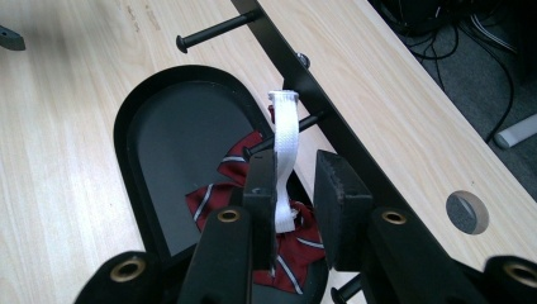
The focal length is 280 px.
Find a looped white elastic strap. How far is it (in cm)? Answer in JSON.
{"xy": [284, 98], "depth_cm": 13.4}
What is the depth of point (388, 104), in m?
0.357
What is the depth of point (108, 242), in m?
0.269
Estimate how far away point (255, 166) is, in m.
0.090
